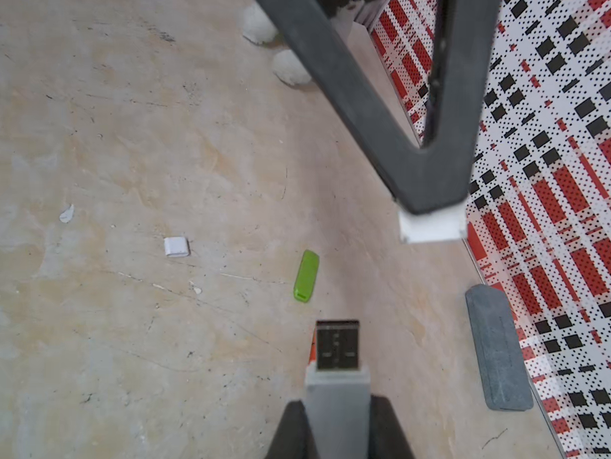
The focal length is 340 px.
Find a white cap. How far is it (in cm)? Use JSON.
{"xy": [430, 226], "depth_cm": 9.0}
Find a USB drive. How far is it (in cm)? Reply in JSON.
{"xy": [337, 439], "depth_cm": 9.2}
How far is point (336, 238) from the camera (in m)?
0.435
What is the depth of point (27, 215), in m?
0.264
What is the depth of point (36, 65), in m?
0.317
